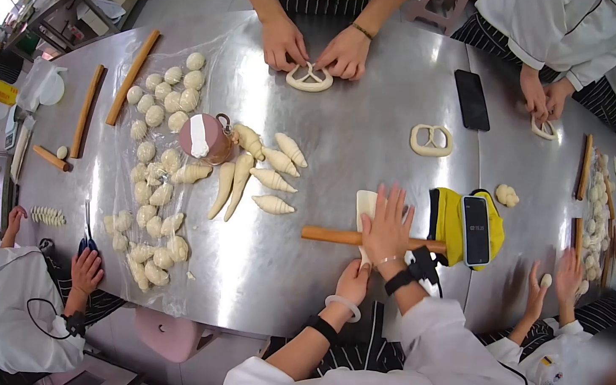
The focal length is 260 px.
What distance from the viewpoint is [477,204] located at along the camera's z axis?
1.621 ft

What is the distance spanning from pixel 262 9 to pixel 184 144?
1.073 feet

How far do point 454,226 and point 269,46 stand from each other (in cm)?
55.0

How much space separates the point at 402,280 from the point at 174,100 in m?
0.594

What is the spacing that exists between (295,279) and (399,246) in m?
0.215

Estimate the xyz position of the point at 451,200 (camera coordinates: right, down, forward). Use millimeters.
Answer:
(308, 16, 501)

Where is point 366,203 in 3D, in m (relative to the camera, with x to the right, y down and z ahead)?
(0.117, 0.021, 0.512)

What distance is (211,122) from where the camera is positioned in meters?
0.427

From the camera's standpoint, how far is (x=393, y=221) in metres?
0.470

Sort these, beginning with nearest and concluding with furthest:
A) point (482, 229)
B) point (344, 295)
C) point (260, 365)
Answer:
point (260, 365) → point (344, 295) → point (482, 229)

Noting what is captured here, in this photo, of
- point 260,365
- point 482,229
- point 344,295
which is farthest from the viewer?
point 482,229

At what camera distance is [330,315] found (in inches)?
15.32

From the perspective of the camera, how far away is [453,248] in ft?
1.568

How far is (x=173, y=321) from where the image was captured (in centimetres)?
77.2

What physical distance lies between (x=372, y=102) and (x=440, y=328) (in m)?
0.456

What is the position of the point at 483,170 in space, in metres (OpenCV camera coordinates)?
(0.424, -0.057, 0.528)

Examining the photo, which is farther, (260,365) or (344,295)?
(344,295)

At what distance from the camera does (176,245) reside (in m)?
0.476

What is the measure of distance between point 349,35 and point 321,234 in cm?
41.5

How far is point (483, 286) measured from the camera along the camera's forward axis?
1.619 ft

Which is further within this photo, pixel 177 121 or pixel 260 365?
pixel 177 121

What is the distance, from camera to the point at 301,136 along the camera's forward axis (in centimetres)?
53.3
